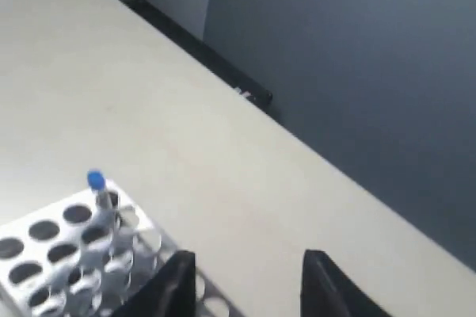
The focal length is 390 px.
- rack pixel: (x=72, y=261)
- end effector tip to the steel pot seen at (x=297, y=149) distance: No steel pot visible
